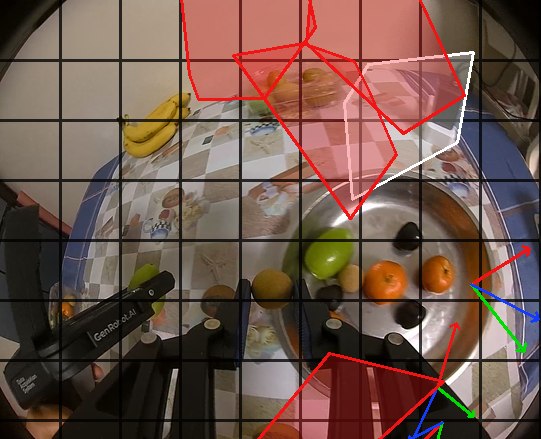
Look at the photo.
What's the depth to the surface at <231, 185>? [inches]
11.4 inches
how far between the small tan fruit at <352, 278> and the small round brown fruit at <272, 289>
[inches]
3.6 inches
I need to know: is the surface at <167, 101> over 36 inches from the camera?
no
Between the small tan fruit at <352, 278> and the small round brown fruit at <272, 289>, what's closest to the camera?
the small round brown fruit
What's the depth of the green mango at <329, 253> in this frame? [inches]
7.1 inches
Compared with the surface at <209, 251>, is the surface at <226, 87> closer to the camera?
no
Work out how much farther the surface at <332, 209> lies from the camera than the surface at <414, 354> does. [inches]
6.2 inches
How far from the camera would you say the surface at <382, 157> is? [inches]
9.2 inches
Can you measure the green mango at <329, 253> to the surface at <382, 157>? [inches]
6.4 inches
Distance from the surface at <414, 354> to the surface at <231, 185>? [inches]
11.2 inches
